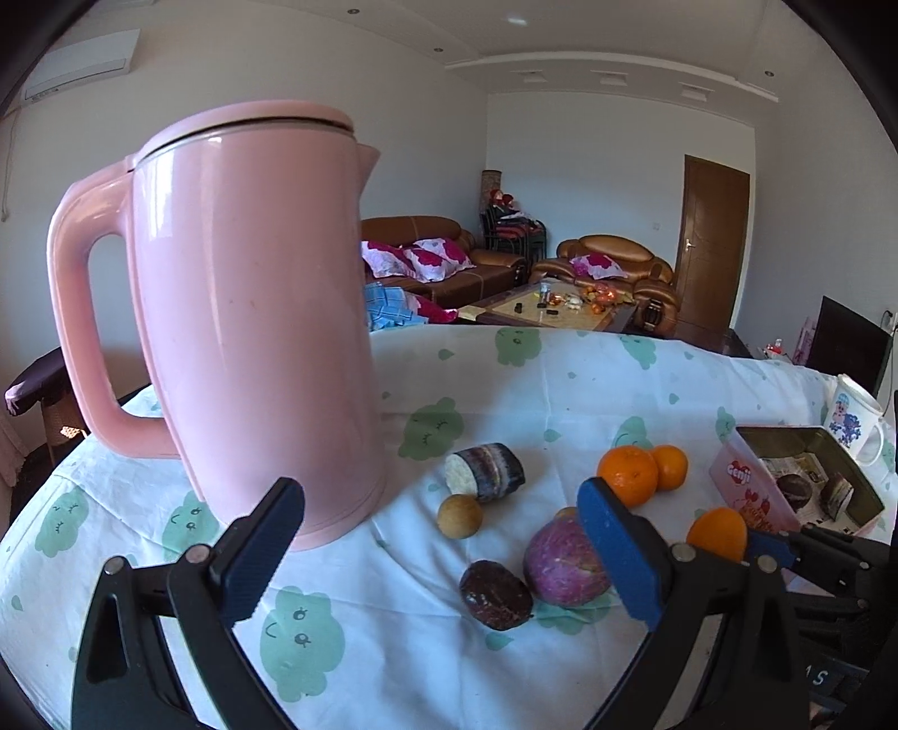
Were the two exactly the same model, which would appear tinier in this gripper's view, the orange @ (628, 470) or the tall pink kettle?
a: the orange
b: the tall pink kettle
Answer: a: the orange
Going sideways from the left border of the picture to the small brown fruit @ (459, 518), would the path cross the tall pink kettle's horizontal position?
a: no
b: yes
Answer: b: yes
From the camera's spot, on which side of the tall pink kettle should I tell someone to look for the small brown fruit @ (459, 518), left or right?
a: right
b: left
Answer: a: right
One statement says the orange @ (628, 470) is right of the image centre; another says it is left. Which should be rejected, the second or the first?
a: the second
b: the first
Answer: a: the second
Trimming the image from the top edge downward, which of the small brown fruit @ (459, 518) or the tall pink kettle stays visible longer?
a: the small brown fruit
b: the tall pink kettle
Answer: a: the small brown fruit
Reading the photo as a north-up map, which of the orange @ (628, 470) or the tall pink kettle would you reach first when walking in from its southern edge?
a: the orange
b: the tall pink kettle
Answer: a: the orange
